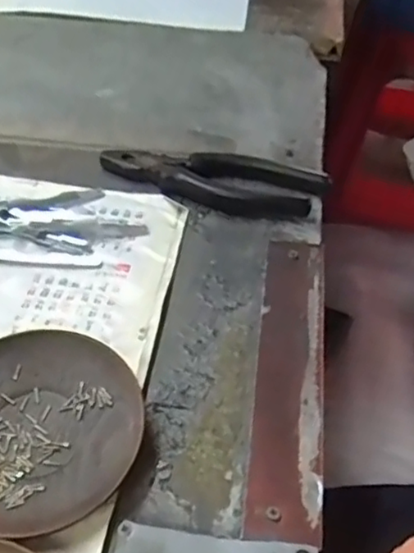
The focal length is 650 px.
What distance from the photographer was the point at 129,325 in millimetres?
392

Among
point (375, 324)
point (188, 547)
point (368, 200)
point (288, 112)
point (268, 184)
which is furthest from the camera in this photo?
point (368, 200)

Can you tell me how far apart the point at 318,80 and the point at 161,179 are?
0.199 metres

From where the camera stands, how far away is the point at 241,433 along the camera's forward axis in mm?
350

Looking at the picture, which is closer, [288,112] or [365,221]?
[288,112]

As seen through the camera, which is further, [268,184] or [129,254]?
[268,184]

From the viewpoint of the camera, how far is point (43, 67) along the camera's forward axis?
594 millimetres

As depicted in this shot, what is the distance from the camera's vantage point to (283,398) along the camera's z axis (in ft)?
1.194

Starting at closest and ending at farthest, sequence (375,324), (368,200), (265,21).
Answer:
1. (265,21)
2. (375,324)
3. (368,200)

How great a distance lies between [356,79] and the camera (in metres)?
1.025

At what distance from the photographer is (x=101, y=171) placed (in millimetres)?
496

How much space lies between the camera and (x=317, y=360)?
380mm

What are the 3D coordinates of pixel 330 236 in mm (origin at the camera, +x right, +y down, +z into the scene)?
(242, -77, 1293)

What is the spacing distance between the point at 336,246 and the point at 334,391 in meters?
0.370

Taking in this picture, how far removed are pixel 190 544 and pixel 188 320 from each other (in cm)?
14.0

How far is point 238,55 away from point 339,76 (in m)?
0.441

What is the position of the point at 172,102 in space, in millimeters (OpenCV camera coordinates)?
(-31, -155, 578)

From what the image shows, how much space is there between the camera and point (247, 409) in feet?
1.177

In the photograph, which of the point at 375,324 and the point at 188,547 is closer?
the point at 188,547

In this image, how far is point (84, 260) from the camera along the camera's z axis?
431 mm

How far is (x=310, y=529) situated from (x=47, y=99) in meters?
0.423

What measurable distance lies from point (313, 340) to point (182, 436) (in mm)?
100

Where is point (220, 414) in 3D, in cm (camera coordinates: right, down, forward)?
(0.7, 7.7, 35.8)
